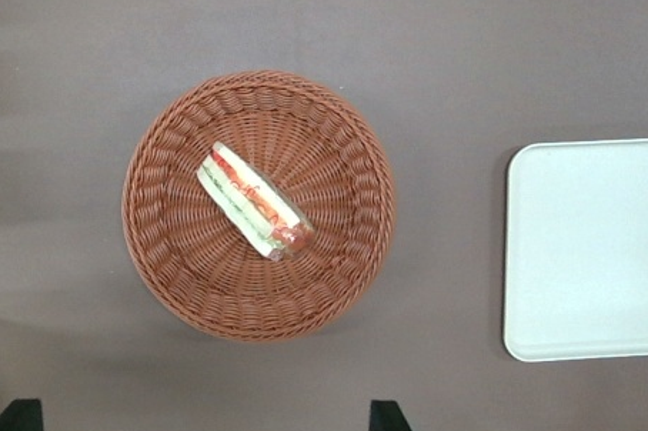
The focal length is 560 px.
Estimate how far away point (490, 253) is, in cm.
63.9
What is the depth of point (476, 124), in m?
0.615
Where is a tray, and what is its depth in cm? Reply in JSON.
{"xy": [605, 237], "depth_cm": 63.5}
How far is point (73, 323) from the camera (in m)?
0.641
